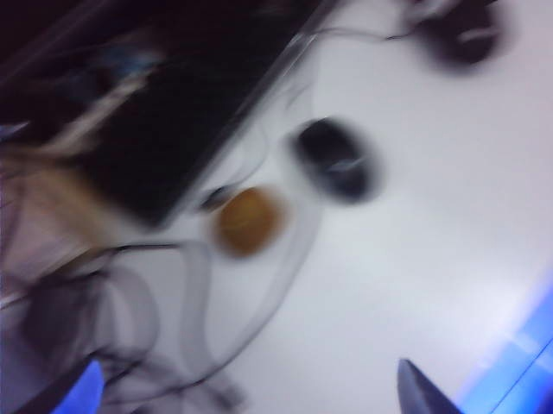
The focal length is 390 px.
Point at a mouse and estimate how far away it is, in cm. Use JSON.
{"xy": [333, 157], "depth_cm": 37.7}
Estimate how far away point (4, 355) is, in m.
0.35
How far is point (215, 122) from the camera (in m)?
0.43
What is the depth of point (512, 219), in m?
0.35
